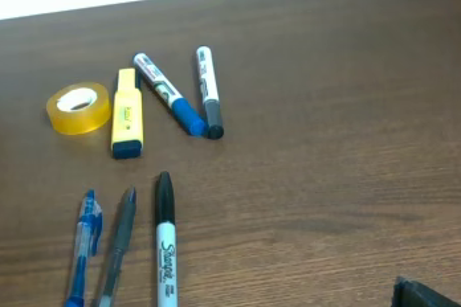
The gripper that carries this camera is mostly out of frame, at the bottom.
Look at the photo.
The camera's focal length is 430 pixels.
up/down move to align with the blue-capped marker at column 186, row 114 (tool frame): 5.9 cm down
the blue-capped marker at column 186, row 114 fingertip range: 28.0 cm
